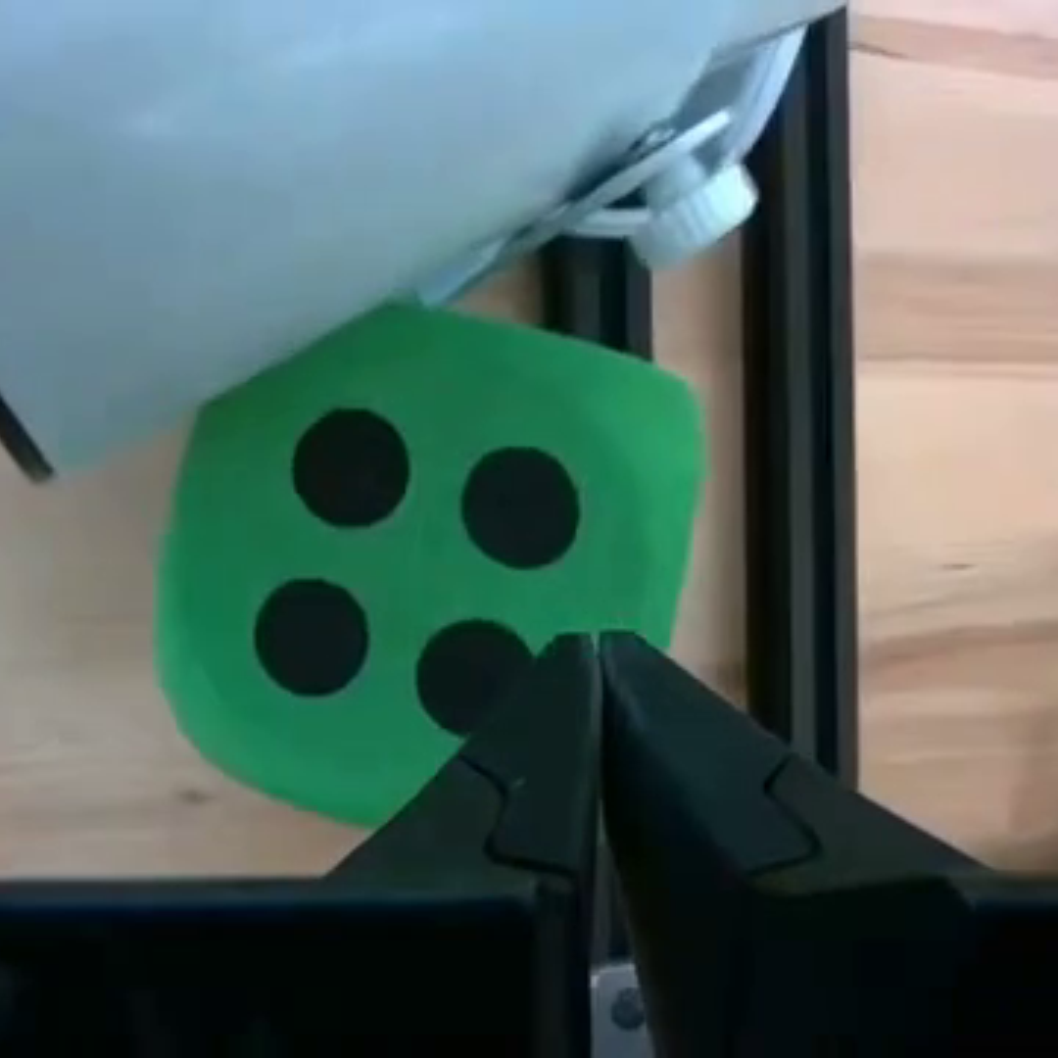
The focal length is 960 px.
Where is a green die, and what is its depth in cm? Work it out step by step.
Location: (442, 480)
Edge pixels: (176, 519), (670, 623)
Size in the image = sqrt((670 - 176)**2 + (623 - 519)**2) = 505 px
Physical size ~ 7.4 cm
Depth = focal length * physical size / size in the image = 960 * 7.4 / 505 = 14.1 cm
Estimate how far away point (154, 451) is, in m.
0.210
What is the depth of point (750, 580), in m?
0.237
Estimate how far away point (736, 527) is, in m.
0.237
